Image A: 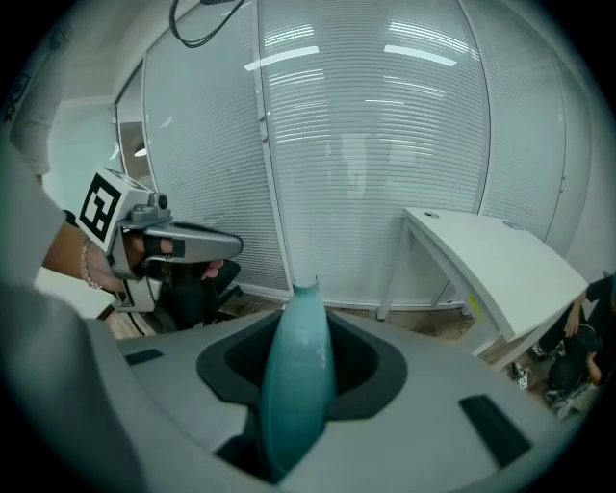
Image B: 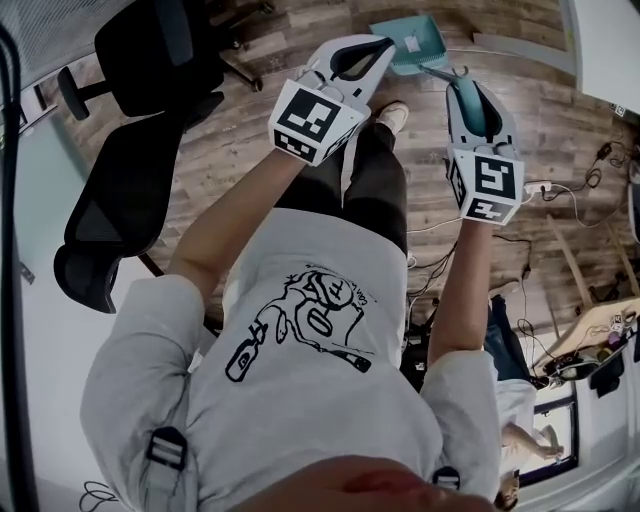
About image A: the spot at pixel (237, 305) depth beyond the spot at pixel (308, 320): 100 centimeters.
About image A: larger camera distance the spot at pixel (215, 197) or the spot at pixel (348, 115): The spot at pixel (215, 197).
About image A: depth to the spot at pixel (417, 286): 80 centimeters.
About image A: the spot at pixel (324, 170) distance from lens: 62 centimeters.
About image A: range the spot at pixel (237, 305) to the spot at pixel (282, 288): 44 centimeters.
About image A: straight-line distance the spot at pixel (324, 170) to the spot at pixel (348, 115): 27 centimeters.
